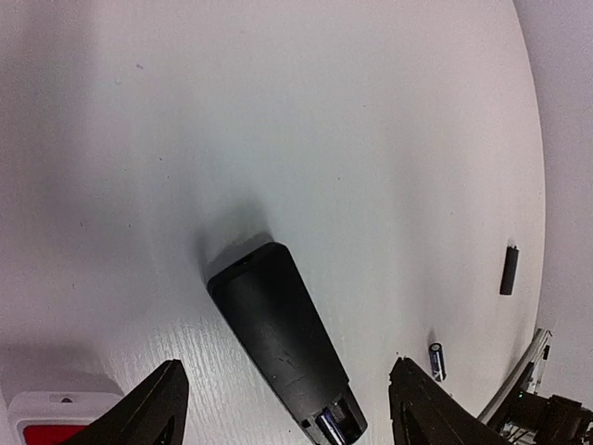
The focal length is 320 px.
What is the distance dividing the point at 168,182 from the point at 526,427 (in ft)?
1.94

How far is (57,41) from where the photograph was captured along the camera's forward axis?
0.286 ft

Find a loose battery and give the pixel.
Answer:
(436, 359)

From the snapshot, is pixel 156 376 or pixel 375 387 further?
pixel 375 387

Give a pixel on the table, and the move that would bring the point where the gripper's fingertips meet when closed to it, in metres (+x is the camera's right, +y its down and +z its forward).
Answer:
[278, 112], offset (-0.004, -0.101, 0.048)

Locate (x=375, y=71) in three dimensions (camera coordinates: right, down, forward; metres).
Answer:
(0.054, -0.089, 0.175)

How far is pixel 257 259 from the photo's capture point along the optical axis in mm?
127

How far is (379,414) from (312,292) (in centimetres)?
12.9

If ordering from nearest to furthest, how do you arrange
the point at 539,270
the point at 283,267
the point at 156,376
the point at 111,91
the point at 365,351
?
the point at 156,376 < the point at 111,91 < the point at 283,267 < the point at 365,351 < the point at 539,270

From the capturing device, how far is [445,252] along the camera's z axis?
0.22 metres

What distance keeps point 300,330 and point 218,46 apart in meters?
0.13

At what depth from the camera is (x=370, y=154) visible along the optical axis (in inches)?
6.84

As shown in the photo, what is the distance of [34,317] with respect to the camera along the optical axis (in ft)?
0.29

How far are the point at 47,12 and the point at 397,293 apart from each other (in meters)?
0.24

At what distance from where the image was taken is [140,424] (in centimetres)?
6.1

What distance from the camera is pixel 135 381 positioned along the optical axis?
111 mm

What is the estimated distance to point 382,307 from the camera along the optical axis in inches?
7.34

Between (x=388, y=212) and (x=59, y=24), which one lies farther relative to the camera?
(x=388, y=212)

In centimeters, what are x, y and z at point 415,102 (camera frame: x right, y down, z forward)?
(8.8, -7.9, 19.7)
